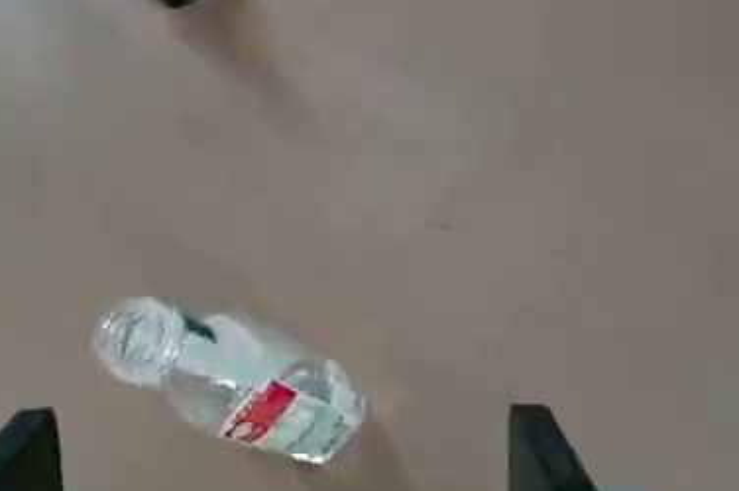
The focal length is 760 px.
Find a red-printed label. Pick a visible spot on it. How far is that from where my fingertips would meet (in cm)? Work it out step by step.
Where the fingertips would meet: pixel (291, 409), depth ≈ 15.6 cm
Red-printed label: pixel (266, 405), depth ≈ 42.4 cm
Forward = object depth - fingertip depth = 42.4 - 15.6 = 26.8 cm
Right of the fingertips ≈ -2.9 cm
Down from the fingertips ≈ 9.2 cm
Total distance = √(forward² + right² + down²) = √(26.8² + (-2.9)² + 9.2²) = 28.5 cm
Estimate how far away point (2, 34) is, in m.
1.014
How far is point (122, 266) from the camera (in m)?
0.689
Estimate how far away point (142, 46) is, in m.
0.834
